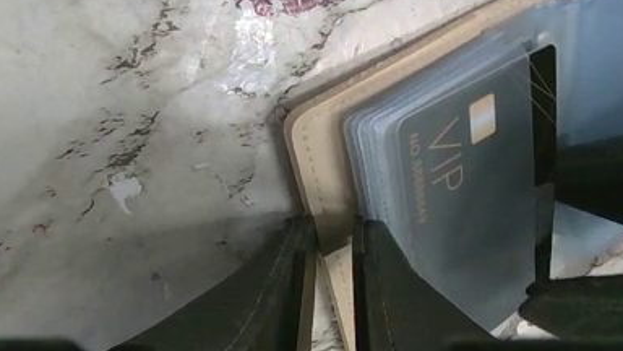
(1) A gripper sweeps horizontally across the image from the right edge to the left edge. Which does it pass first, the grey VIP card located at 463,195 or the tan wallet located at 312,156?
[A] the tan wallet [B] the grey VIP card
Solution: B
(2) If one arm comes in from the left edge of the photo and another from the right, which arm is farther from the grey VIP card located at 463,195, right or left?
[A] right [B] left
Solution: B
